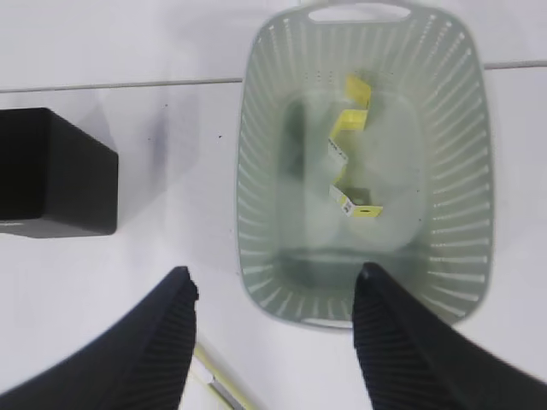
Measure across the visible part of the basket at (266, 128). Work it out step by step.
Actual size ≈ 15.6 cm
Edge pixels: (238, 164), (492, 164)
Size in pixels = 492 − 238 = 254 px
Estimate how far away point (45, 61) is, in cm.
39.1
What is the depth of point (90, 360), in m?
0.072
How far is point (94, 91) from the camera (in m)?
0.382
